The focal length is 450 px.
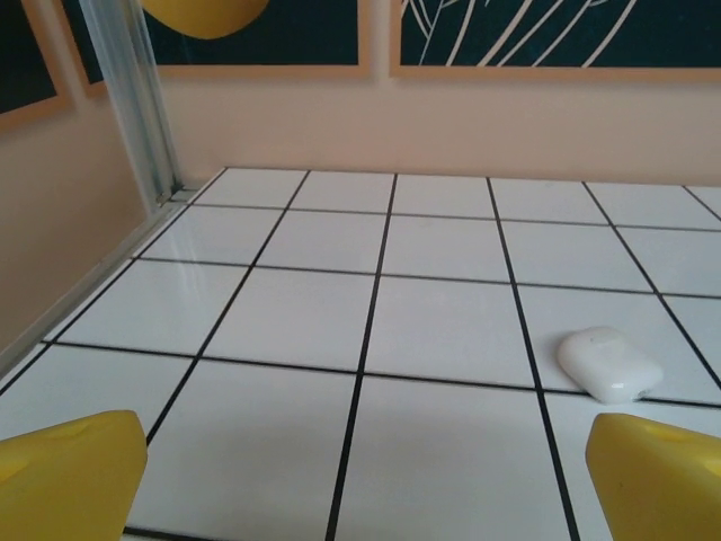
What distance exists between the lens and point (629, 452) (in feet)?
0.26

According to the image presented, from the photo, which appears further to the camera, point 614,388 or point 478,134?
point 478,134

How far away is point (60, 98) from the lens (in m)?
0.39

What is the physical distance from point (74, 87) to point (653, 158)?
575mm

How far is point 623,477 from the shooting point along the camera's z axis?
0.08 meters

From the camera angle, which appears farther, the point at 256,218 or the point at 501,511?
the point at 256,218

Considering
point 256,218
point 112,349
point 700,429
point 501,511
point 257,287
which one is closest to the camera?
point 501,511

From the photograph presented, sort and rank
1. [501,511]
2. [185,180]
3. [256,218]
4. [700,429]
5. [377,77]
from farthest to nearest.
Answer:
[185,180] > [377,77] > [256,218] > [700,429] > [501,511]

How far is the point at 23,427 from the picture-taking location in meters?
0.23

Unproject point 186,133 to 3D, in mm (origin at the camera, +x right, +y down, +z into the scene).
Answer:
(-198, -161, 512)

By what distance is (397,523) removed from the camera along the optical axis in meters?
0.19

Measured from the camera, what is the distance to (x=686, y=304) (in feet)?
0.99

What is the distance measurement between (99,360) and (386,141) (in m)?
0.35

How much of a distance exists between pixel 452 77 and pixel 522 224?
16.7cm

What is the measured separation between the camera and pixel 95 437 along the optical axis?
80 millimetres

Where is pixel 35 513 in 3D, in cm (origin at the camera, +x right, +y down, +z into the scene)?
(-4.8, 3.6, 6.6)

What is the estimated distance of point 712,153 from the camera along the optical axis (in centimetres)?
45.1

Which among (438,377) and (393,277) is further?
(393,277)

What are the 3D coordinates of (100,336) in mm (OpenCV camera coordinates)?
(-168, 41, 288)

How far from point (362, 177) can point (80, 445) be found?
1.448ft

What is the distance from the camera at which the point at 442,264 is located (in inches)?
13.74

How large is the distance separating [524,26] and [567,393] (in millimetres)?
343

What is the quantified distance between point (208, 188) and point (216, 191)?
0.01 meters
